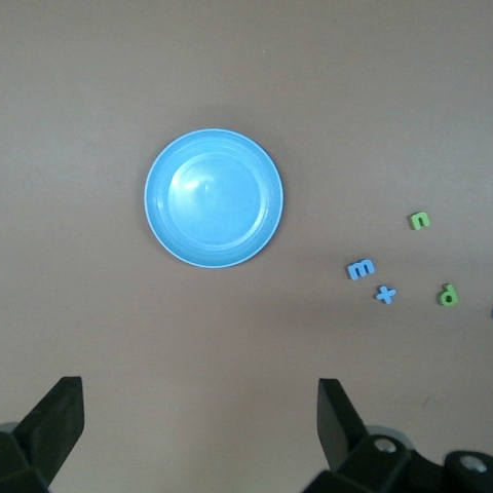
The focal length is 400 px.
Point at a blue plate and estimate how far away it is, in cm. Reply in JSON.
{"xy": [214, 192], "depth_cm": 58.9}
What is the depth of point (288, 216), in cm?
60.2
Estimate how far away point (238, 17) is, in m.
0.564
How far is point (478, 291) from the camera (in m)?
0.619
